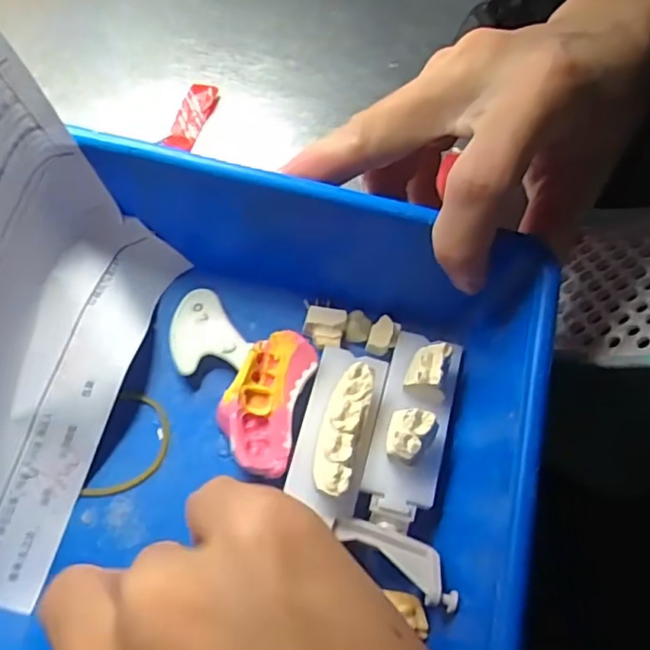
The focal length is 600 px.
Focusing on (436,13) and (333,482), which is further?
(436,13)

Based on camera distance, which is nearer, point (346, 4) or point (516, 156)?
point (516, 156)

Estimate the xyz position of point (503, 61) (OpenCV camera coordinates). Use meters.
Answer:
(0.054, -0.080, 0.184)

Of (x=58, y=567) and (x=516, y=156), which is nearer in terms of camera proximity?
(x=516, y=156)

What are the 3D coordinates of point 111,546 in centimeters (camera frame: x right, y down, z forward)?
(-7.3, 7.5, 20.6)

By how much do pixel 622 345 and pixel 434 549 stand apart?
94 mm

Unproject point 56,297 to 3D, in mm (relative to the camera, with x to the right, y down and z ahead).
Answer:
(-95, -10, 214)

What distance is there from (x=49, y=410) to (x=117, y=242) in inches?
2.58

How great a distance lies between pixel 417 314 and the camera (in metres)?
0.237

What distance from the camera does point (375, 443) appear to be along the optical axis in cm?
21.3

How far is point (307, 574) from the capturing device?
0.113m

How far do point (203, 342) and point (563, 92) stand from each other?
0.473 feet

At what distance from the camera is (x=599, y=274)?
232 millimetres

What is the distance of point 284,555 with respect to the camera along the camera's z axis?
11.4cm

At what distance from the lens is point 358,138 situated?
18.8 cm

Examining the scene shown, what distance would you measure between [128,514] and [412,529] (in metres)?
0.098

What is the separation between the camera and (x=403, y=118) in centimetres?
18.9

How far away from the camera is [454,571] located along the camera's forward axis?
187 mm

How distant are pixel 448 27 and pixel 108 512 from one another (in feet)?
0.921

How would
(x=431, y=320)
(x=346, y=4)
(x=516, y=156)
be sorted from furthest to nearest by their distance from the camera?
(x=346, y=4)
(x=431, y=320)
(x=516, y=156)

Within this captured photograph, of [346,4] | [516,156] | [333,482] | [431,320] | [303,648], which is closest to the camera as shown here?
[303,648]

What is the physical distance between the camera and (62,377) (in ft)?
0.678

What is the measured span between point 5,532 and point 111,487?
0.115ft
